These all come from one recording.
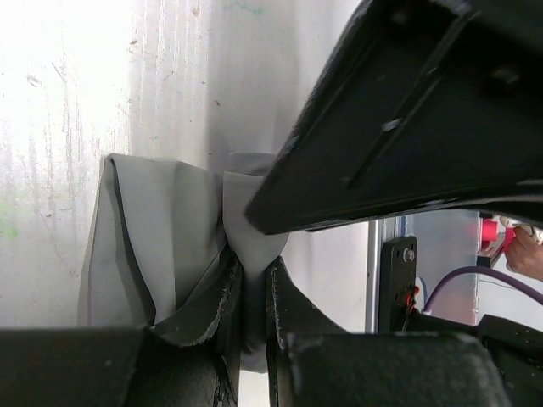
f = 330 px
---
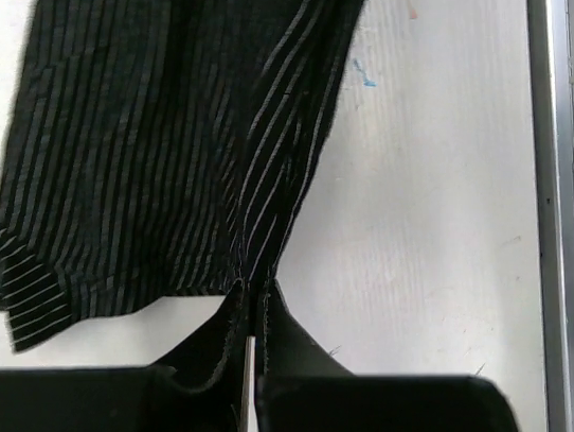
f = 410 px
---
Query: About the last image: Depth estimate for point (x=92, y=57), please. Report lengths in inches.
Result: 7.2 inches
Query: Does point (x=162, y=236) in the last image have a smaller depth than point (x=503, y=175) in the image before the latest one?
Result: no
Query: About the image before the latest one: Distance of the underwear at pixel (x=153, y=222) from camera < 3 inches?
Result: no
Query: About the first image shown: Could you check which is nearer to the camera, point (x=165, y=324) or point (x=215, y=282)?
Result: point (x=165, y=324)
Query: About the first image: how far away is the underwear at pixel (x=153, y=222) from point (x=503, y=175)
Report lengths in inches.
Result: 4.1 inches
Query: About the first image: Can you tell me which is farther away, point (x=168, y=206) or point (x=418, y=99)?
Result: point (x=168, y=206)
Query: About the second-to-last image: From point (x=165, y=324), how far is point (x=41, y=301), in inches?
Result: 1.9 inches
